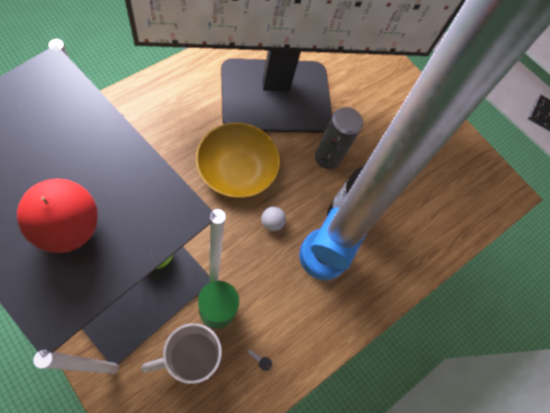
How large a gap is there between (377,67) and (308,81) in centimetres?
16.5

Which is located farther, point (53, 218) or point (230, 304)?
point (230, 304)

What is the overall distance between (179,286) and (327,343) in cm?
26.3

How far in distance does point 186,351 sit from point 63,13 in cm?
183.1

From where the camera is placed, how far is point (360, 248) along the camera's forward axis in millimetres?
783

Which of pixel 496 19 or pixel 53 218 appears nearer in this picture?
pixel 496 19

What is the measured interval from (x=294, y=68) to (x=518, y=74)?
1770mm

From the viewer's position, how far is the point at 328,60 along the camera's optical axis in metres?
0.936

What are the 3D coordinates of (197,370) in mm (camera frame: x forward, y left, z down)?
(661, 121, 257)

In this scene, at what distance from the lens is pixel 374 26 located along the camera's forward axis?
722 mm

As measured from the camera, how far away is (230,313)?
0.621m

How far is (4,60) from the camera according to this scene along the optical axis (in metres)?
1.773

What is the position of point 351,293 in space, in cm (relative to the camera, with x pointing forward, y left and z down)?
(74.9, -13.2, 15.1)

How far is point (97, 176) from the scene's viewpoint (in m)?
0.437

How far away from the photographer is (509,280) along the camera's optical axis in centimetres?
173.0

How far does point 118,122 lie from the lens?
0.464 metres

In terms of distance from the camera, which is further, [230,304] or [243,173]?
[243,173]
